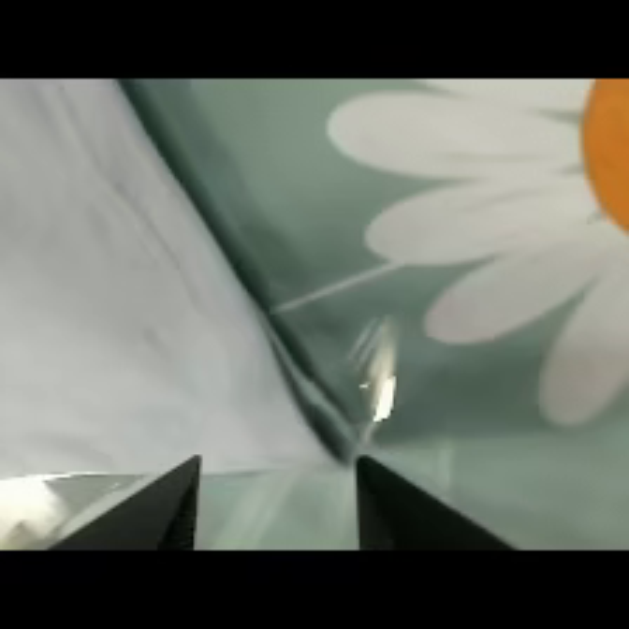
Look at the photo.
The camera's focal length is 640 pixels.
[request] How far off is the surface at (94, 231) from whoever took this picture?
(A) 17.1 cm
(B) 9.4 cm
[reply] A
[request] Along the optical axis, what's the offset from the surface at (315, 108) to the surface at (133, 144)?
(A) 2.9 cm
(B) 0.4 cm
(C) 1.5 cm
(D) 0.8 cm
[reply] A
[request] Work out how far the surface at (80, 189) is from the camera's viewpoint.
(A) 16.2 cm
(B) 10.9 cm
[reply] A
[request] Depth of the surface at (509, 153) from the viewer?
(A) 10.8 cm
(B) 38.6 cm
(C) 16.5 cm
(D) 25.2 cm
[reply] A
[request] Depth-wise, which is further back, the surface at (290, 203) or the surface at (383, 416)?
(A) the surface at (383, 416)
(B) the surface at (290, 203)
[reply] A
